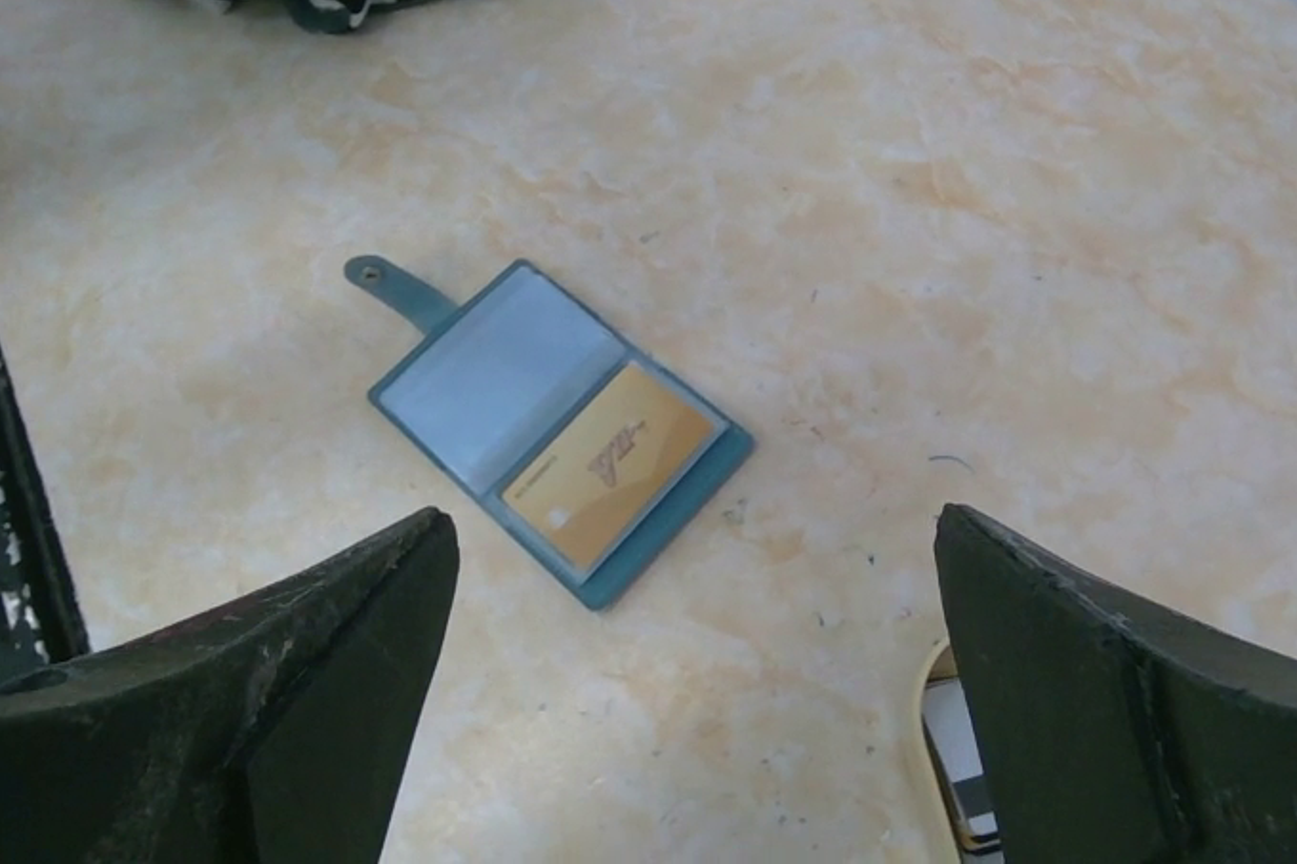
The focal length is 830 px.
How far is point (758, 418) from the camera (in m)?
0.383
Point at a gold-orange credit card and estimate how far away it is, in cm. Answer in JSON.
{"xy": [630, 443], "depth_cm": 37.1}
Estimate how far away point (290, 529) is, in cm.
37.3
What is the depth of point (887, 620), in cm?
34.4
